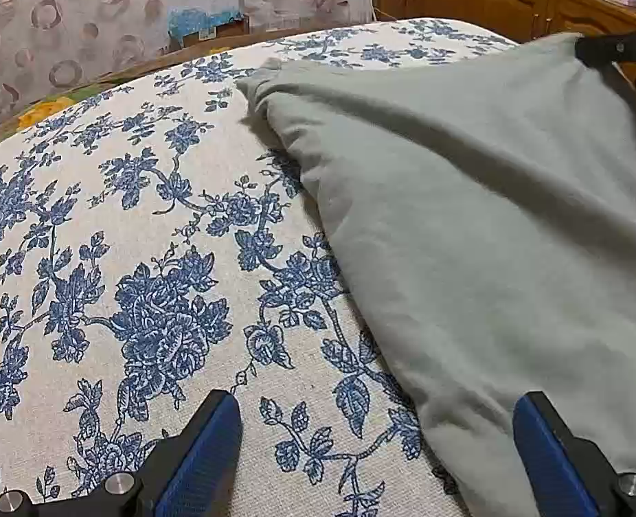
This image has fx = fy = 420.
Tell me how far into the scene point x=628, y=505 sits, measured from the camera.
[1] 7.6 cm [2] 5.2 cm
[2]
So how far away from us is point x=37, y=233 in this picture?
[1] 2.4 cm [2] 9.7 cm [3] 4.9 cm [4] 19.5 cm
[4]
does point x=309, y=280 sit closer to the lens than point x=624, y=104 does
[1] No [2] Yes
[2]
